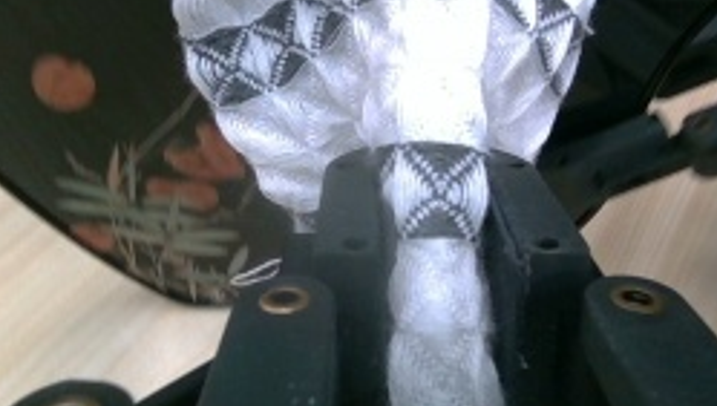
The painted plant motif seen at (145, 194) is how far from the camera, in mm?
Roughly 188 mm from the viewpoint.
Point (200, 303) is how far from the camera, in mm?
Roughly 242 mm from the viewpoint.
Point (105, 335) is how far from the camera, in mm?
Roughly 239 mm from the viewpoint.
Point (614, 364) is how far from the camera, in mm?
Roughly 61 mm from the viewpoint.
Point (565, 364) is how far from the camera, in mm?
Roughly 75 mm from the viewpoint.
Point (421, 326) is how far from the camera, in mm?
Roughly 77 mm from the viewpoint.
